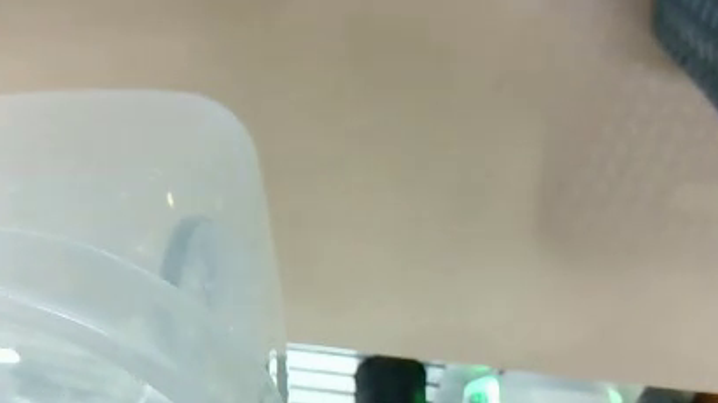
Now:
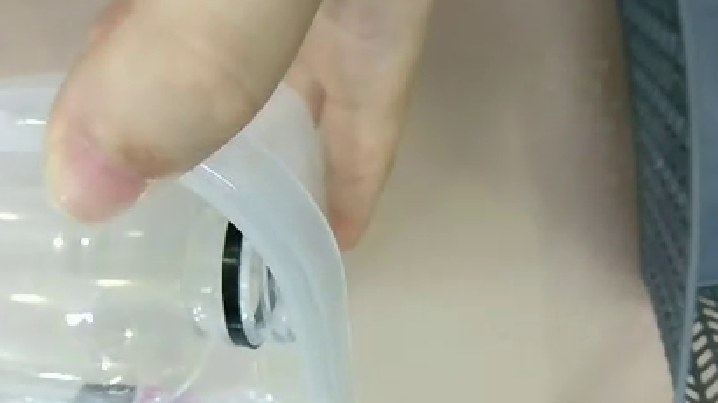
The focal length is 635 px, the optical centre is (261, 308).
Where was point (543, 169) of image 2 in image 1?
out of view
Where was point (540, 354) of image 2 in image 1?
[536, 118]
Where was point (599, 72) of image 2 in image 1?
out of view
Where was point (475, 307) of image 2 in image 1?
[467, 41]
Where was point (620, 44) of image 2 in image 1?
out of view
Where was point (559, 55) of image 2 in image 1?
out of view
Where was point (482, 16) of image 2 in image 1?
out of view
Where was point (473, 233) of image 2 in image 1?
out of view
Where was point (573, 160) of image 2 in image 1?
out of view
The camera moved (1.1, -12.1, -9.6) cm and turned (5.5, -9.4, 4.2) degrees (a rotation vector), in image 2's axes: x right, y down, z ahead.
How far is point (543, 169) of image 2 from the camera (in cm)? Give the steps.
In image 1: out of view, so can't triangulate
Depth by eye: about 32.7 cm
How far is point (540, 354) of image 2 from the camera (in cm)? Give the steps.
In image 1: (536, 118)
Lens distortion: too large to triangulate
Depth by eye: about 40.2 cm
